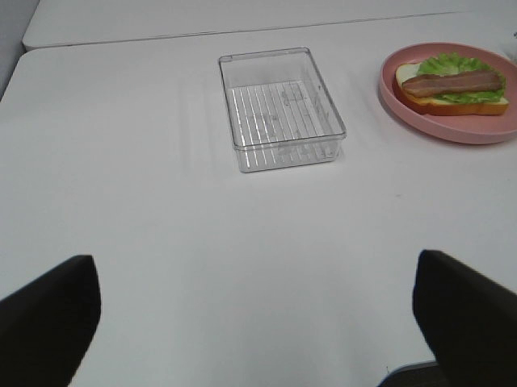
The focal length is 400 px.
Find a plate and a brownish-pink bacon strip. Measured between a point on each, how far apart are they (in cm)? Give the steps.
Plate: at (465, 129), depth ≈ 52.6 cm
Brownish-pink bacon strip: at (426, 85), depth ≈ 54.2 cm
Difference across the image ≈ 7.6 cm
Depth difference = 54.2 − 52.6 = 1.6 cm
Straight-line distance = √(difference across the image² + depth difference²) = √(7.6² + 1.6²) = 7.8 cm
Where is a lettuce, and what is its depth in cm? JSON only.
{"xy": [446, 64], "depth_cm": 58.4}
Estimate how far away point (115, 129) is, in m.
0.540
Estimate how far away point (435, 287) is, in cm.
10.9
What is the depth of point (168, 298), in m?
0.381
